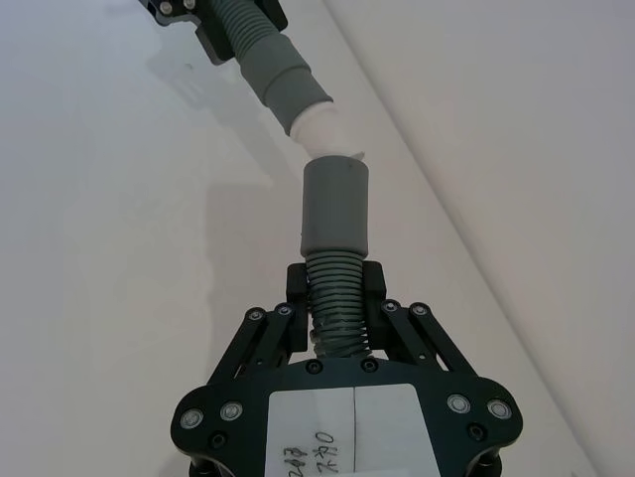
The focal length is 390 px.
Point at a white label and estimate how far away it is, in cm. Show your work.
Position in the image: (367, 431)
Endpoints: (268, 430), (427, 430)
Size in the image = 427 − 268 = 159 px
True size ≈ 3.9 cm
Distance = focal length × true size ÷ size in the image = 390 × 3.9 ÷ 159 = 9.6 cm
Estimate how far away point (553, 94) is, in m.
0.310
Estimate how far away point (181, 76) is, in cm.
31.2
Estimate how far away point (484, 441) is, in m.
0.092
